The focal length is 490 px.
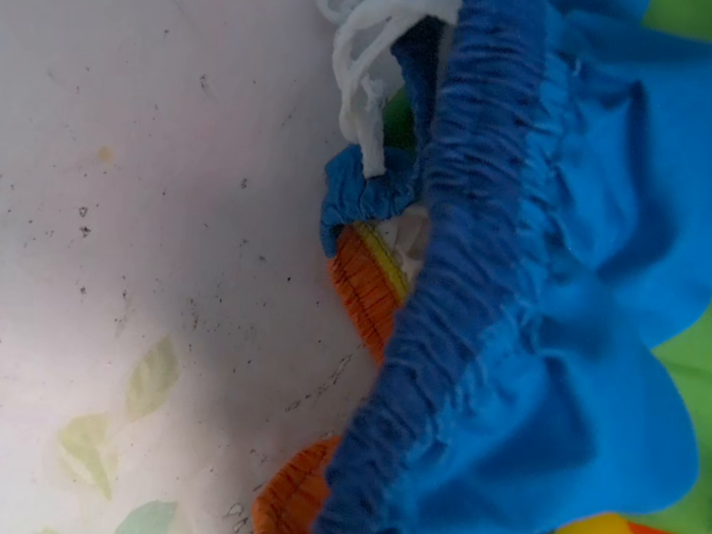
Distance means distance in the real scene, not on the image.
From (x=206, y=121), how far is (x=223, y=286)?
59mm

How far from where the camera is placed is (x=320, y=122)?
0.682 feet

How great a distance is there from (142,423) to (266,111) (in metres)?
0.123

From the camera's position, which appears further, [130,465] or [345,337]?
[345,337]

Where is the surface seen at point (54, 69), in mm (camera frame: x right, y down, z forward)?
(-104, -63, 163)

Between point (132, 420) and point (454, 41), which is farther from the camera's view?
point (132, 420)

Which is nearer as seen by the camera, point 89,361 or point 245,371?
point 89,361

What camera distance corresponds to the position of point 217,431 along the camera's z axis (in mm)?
182

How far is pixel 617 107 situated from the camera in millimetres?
135

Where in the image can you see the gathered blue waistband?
(445, 289)

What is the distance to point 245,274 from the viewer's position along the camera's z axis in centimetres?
19.0

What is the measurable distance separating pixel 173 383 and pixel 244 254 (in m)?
0.054

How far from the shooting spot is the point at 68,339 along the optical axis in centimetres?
15.9

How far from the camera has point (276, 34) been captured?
0.658 feet

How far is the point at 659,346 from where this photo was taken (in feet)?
0.525

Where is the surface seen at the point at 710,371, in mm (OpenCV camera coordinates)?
(110, 33, 173)

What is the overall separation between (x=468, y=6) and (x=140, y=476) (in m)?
0.170

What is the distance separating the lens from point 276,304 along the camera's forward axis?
19.6cm
